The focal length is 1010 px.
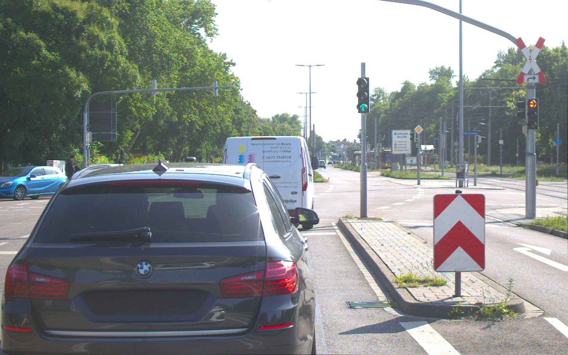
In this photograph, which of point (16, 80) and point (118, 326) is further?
point (16, 80)

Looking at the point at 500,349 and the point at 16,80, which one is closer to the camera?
the point at 500,349

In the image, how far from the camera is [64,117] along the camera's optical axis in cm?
6125

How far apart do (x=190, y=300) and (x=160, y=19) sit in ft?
205

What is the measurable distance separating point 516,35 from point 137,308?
23029 millimetres

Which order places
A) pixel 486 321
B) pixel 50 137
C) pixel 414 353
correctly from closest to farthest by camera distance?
pixel 414 353
pixel 486 321
pixel 50 137

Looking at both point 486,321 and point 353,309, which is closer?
point 486,321

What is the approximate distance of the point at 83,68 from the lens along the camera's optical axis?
56099mm

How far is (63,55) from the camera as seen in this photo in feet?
184

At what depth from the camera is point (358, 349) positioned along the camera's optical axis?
26.4ft

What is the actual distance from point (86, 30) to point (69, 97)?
35.2 ft

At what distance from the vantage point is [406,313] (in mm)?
9944

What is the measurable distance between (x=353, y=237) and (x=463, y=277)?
291 inches

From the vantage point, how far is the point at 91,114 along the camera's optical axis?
212ft

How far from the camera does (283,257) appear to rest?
527 cm

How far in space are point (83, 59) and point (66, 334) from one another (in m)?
53.4

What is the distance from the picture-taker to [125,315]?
523 cm

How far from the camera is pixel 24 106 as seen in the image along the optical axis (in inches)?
2234

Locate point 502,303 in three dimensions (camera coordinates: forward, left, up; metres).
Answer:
(9.63, -2.09, -1.22)

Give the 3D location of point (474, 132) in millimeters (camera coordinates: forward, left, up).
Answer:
(54916, -10453, 2203)

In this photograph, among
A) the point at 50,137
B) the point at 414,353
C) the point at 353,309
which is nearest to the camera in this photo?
the point at 414,353

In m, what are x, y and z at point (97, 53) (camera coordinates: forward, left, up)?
(57.28, 10.43, 6.79)

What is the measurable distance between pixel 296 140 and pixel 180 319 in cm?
1529
